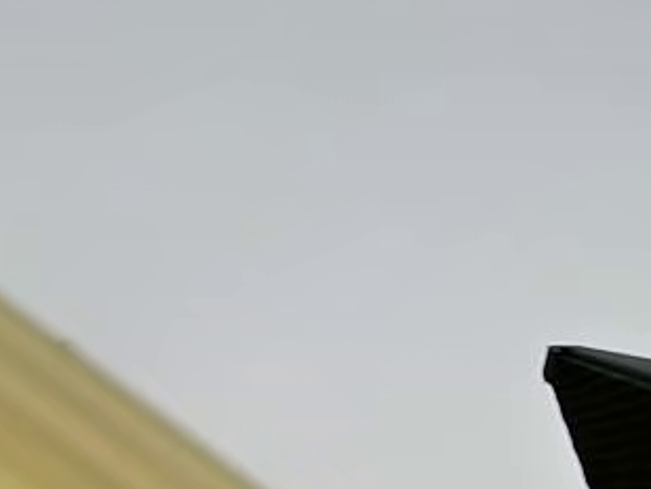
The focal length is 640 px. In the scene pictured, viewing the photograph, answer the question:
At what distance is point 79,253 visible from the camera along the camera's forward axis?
708mm

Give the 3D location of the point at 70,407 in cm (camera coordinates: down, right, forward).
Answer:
(17.0, -26.5, 62.9)

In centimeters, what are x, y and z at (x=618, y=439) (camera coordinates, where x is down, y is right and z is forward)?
(2.5, 3.7, 8.5)

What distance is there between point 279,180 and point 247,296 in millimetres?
130

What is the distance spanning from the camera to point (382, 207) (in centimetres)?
69.2

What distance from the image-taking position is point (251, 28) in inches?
27.74

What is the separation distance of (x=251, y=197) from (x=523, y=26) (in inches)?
12.55

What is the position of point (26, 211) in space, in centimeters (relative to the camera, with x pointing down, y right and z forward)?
(-3.9, -34.8, 71.4)

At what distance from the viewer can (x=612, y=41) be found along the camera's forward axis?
2.265 ft

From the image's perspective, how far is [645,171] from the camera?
0.682 m

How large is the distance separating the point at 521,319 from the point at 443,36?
0.979 ft

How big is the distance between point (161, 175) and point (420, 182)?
28.1cm

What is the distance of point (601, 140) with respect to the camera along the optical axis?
0.685m

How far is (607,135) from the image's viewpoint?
685mm

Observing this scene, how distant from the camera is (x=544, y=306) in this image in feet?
2.234

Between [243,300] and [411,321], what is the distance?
182 millimetres

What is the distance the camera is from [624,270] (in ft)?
2.229
